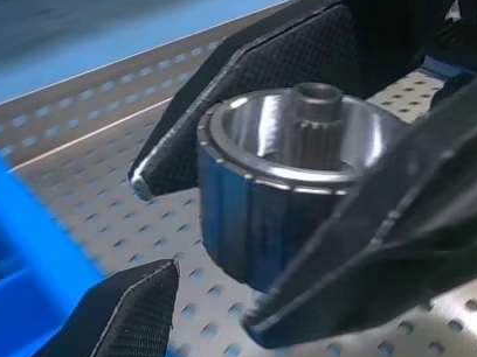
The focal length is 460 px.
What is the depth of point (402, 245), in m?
0.06
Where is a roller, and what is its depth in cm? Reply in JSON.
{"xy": [295, 184], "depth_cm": 7.2}
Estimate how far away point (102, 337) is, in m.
0.07
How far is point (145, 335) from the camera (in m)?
0.08
